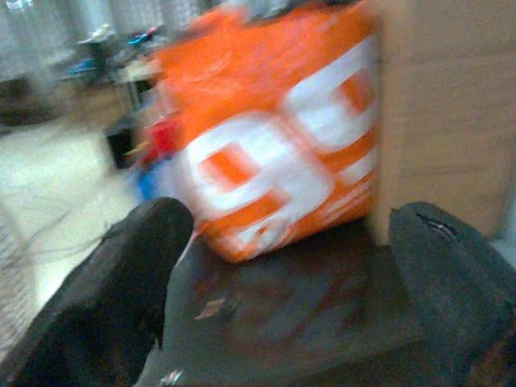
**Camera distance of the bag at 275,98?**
approximately 42.6 centimeters

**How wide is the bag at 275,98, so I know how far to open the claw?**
approximately 29.1 centimeters

